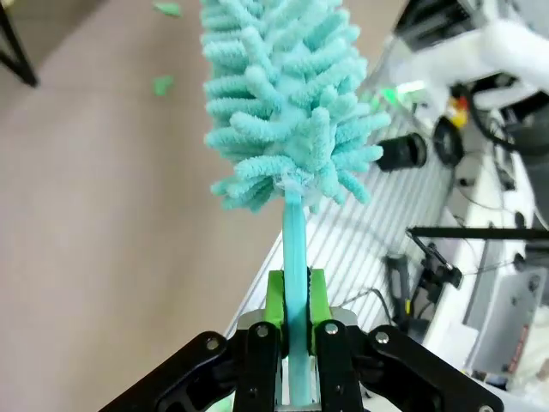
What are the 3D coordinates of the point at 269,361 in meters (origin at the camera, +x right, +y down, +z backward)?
(-0.002, 0.047, -0.089)

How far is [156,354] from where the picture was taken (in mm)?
343

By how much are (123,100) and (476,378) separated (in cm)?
114.9

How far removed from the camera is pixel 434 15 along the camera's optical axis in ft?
4.698

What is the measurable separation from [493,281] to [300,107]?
1031 millimetres

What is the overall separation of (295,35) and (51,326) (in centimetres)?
38.3

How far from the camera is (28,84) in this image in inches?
10.54

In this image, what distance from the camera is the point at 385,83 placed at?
731 millimetres

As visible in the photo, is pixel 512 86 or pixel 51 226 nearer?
pixel 51 226

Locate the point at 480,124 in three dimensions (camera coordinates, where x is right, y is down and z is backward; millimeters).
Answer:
(424, -178, -529)

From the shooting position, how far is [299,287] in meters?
0.126

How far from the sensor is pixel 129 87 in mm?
332

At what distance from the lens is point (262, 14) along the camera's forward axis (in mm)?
107

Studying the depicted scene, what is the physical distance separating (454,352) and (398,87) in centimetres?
71.2

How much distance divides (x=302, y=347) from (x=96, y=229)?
0.971 ft

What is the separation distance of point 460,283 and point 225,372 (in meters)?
0.811

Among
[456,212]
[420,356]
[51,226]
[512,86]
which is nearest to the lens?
[420,356]

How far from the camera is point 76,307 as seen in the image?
0.300 metres

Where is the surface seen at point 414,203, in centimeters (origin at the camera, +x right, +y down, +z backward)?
(37.7, -1.9, -78.6)

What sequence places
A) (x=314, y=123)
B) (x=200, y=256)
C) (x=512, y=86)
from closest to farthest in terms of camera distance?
(x=314, y=123) → (x=200, y=256) → (x=512, y=86)

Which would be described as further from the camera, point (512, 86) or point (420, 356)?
point (512, 86)

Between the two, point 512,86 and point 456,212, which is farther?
point 512,86

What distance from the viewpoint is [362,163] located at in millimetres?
133
